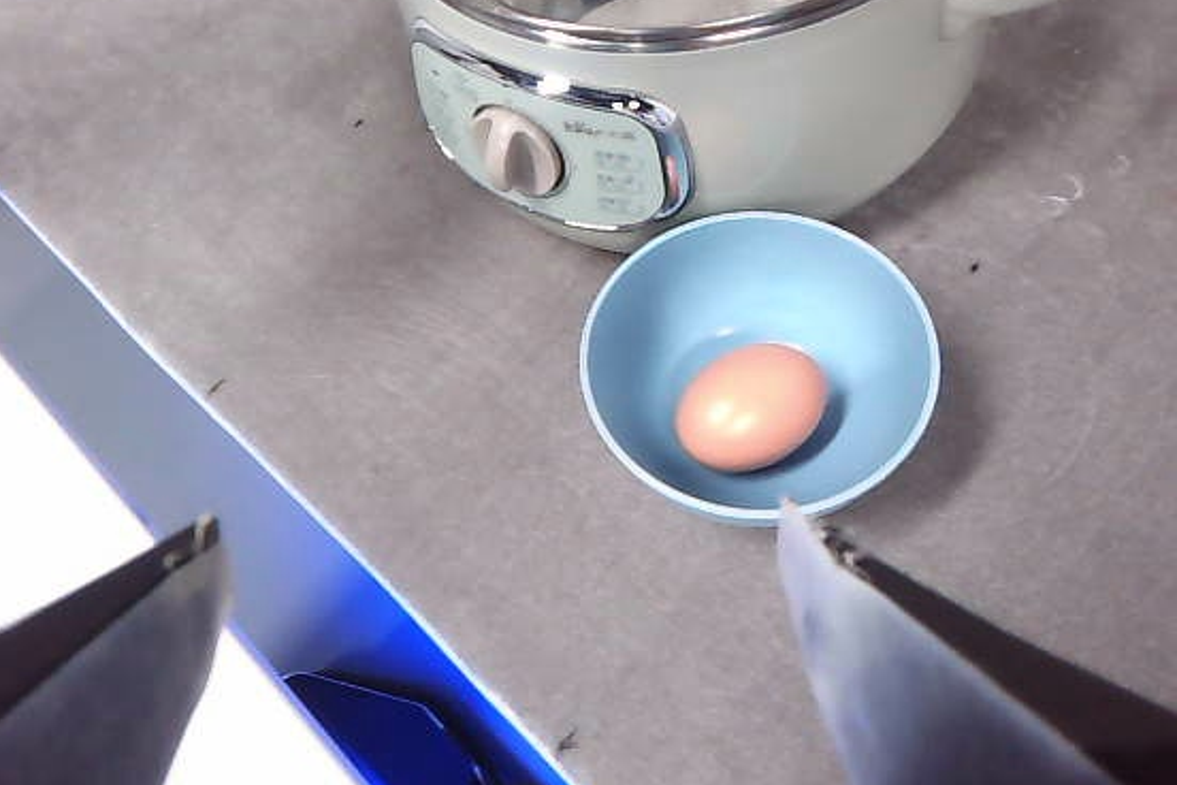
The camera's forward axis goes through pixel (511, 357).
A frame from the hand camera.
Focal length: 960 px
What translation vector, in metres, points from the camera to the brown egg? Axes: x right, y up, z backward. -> (0.085, -0.018, -0.338)
